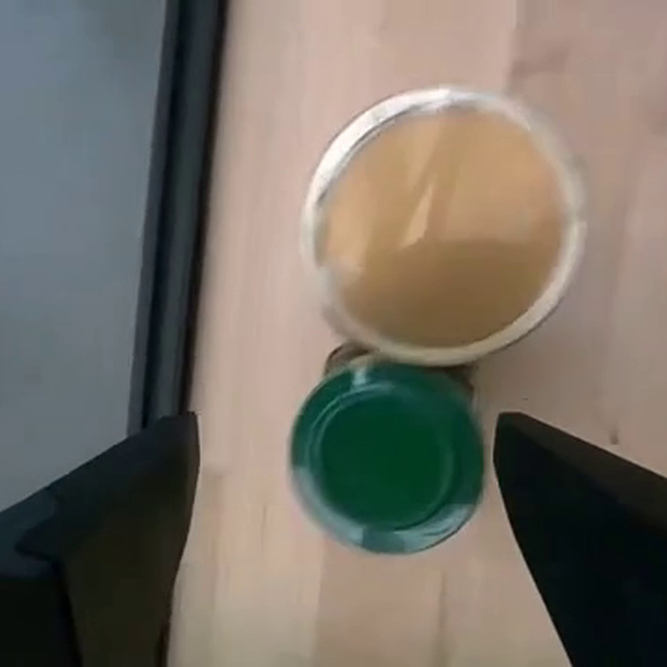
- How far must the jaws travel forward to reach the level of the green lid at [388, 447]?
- Around 0.02 metres to go.
